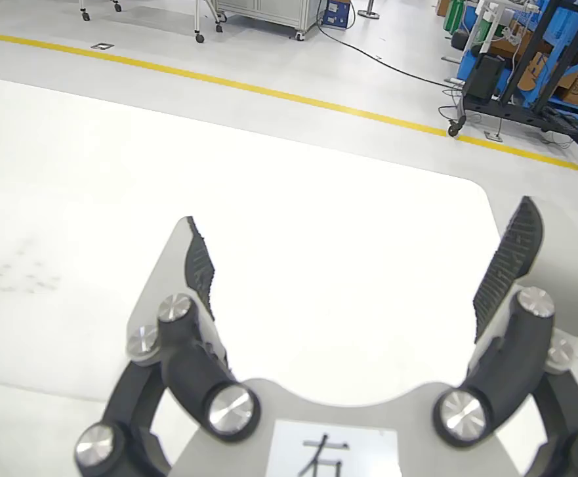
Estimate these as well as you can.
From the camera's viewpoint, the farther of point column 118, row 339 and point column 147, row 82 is point column 147, row 82.
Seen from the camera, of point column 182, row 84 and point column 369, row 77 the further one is point column 369, row 77.
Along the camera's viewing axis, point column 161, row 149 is 0.46 m out.
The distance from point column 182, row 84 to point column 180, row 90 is 0.08 m.
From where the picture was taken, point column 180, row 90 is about 1.92 m away.
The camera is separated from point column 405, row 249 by 0.37 m.
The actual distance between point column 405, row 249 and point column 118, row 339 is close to 0.31 m.
